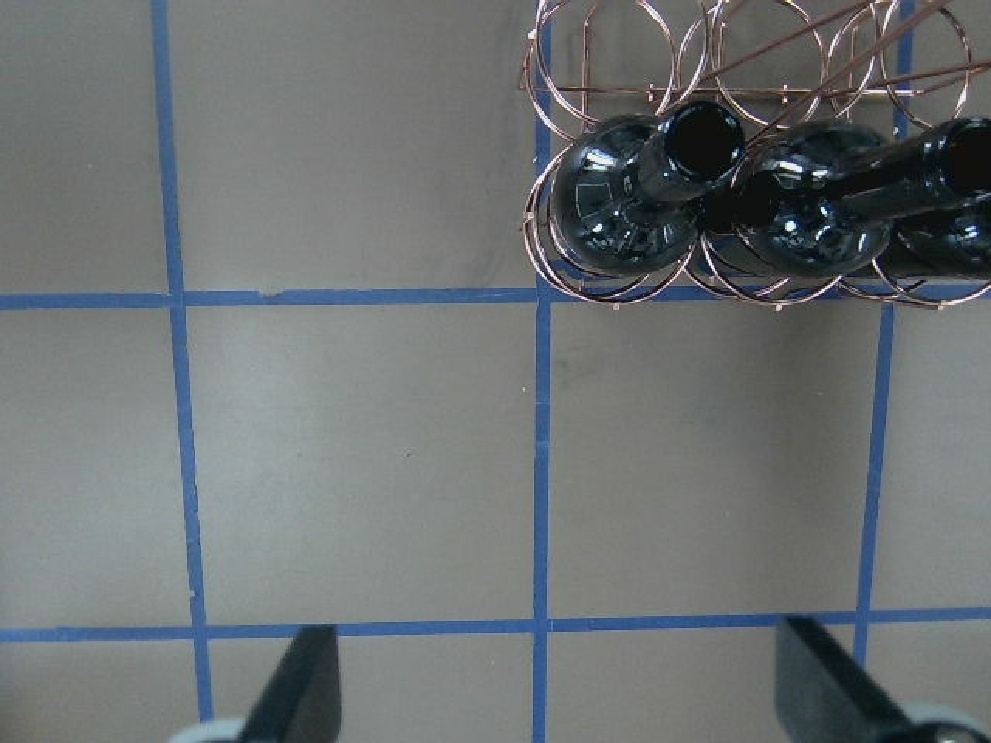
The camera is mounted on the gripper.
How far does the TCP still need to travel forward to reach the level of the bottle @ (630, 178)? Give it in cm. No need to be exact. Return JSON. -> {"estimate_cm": 13}
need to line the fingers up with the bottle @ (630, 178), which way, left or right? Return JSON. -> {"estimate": "right"}
